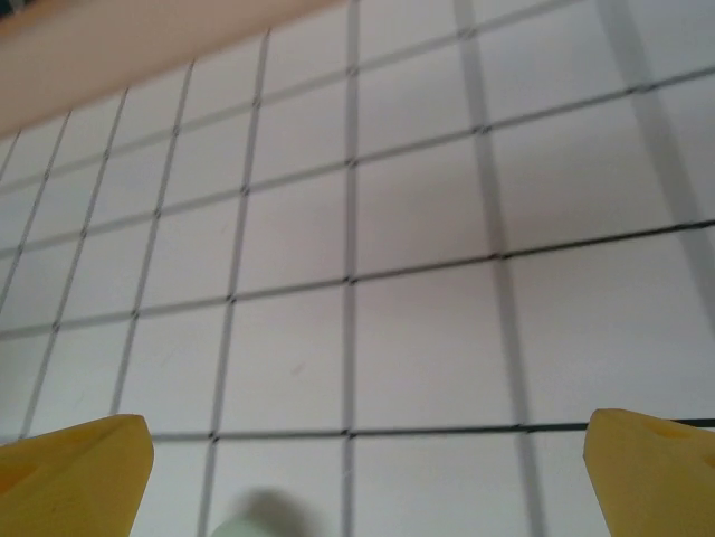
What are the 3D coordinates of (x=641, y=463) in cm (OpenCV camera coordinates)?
(4.9, 3.3, 7.5)

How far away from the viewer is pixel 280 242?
341 mm

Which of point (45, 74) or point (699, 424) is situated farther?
point (45, 74)

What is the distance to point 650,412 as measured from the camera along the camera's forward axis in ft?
0.691

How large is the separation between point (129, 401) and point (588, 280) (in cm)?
33.3

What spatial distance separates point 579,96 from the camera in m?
0.292

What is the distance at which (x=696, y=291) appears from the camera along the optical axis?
8.77 inches

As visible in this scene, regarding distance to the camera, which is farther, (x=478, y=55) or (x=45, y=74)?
(x=45, y=74)

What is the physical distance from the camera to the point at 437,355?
0.857 feet

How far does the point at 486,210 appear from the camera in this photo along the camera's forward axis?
28.5 centimetres

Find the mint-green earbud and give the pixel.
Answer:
(251, 526)

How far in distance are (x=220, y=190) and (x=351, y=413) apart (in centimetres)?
23.3

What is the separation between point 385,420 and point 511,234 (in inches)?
5.35

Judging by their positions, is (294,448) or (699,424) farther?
(294,448)

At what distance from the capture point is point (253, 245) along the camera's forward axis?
1.153ft

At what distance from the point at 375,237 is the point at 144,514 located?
24.4cm

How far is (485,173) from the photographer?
0.971 feet

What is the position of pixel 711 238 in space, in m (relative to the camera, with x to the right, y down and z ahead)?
(0.186, -0.018, 0.229)
